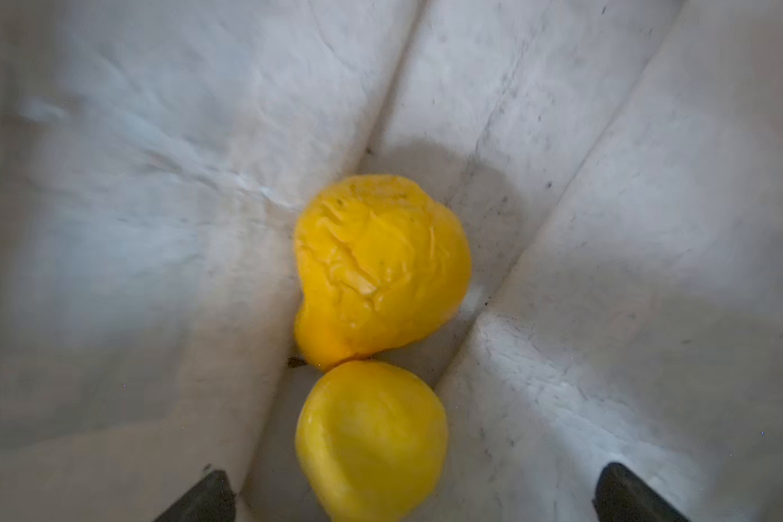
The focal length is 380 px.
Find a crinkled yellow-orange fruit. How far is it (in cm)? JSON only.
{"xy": [383, 257], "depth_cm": 12.5}
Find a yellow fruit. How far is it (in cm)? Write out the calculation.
Position in the image: (372, 432)
Endpoints: (312, 390), (422, 500)
Size in pixels = √((422 − 312)² + (500 − 390)²) = 156 px
Physical size ≈ 5.4 cm
Distance from the camera = focal length × physical size / size in pixels = 380 × 5.4 / 156 = 13.2 cm
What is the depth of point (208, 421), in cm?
15.1
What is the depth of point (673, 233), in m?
0.143
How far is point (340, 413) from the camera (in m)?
0.130
